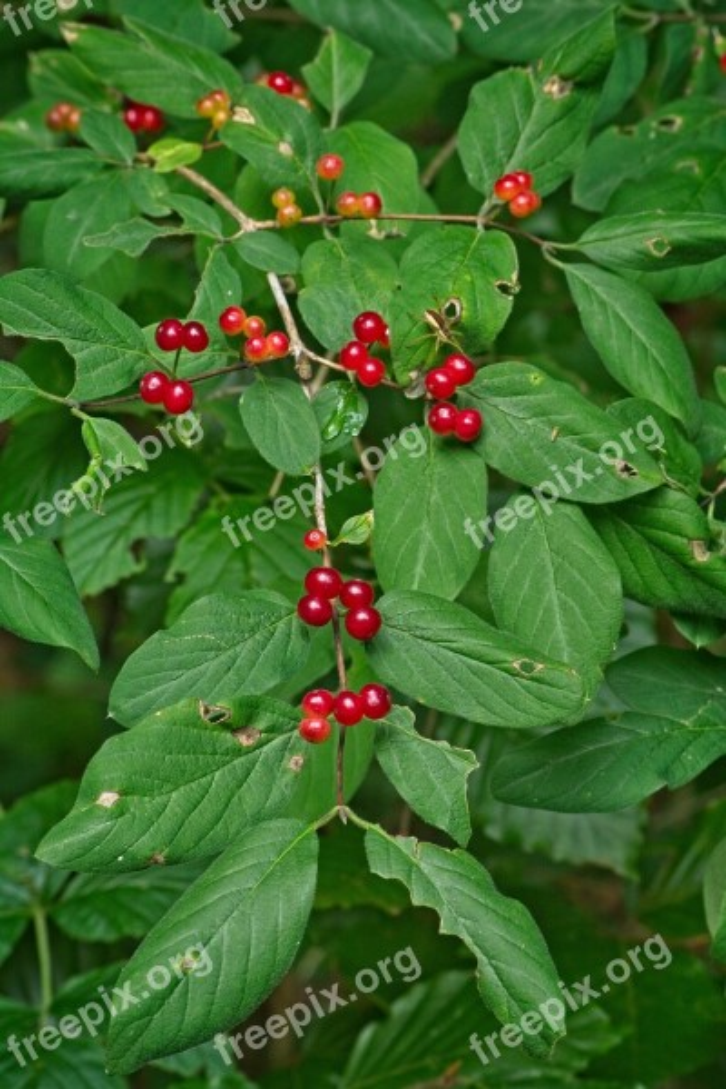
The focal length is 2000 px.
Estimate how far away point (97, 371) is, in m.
0.436
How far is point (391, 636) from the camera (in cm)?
42.3
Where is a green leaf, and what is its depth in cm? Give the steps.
Location: (180, 788)
Endpoints: (39, 853), (296, 730)
Size in pixels = √((296 − 39)² + (853 − 730)²) = 285 px
True size ≈ 5.8 cm
Distance = focal length × true size / size in pixels = 2000 × 5.8 / 285 = 40.7 cm
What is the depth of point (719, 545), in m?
0.448
